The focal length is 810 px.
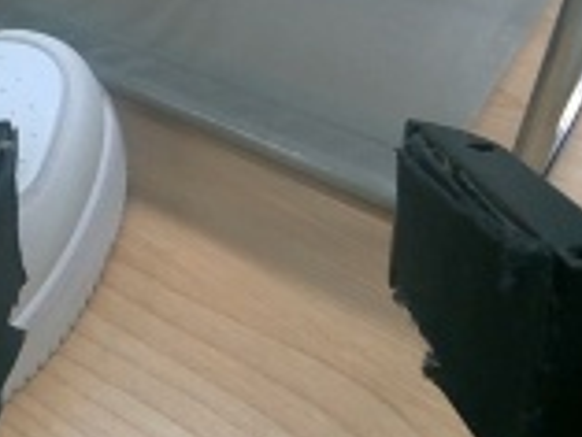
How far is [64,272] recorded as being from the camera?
0.24 m

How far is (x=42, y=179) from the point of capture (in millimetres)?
227

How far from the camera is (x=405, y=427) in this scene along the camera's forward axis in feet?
0.80

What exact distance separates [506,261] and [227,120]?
0.789ft

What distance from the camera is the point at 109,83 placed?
0.33 metres

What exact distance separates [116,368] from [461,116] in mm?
167

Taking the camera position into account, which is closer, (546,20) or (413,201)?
(413,201)

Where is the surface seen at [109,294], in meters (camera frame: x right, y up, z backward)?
(-0.060, -0.025, -0.264)

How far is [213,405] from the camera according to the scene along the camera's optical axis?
0.24 m

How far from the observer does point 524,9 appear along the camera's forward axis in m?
0.38

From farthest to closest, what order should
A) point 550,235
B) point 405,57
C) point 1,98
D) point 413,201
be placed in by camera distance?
point 405,57 → point 1,98 → point 413,201 → point 550,235

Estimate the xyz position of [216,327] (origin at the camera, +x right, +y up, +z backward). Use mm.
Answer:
(-24, -34, -260)

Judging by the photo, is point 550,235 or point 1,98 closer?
point 550,235

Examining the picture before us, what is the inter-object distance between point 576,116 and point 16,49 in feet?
0.70

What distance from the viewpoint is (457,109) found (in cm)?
33.1

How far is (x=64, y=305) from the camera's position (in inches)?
9.61

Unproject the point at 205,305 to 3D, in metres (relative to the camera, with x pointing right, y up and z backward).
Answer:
(-0.028, -0.028, -0.264)

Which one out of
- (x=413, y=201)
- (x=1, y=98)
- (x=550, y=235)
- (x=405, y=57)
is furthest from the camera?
(x=405, y=57)

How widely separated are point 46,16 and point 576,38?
24.3 cm

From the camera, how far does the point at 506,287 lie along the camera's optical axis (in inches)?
3.34

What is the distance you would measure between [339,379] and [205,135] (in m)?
0.11

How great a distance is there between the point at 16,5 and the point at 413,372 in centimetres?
25.1
